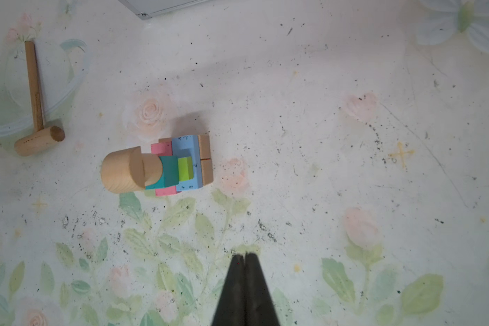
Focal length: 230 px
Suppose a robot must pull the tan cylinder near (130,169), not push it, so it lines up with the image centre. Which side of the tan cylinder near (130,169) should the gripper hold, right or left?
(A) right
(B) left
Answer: A
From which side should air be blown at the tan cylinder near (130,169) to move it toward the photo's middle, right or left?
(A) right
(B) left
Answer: B
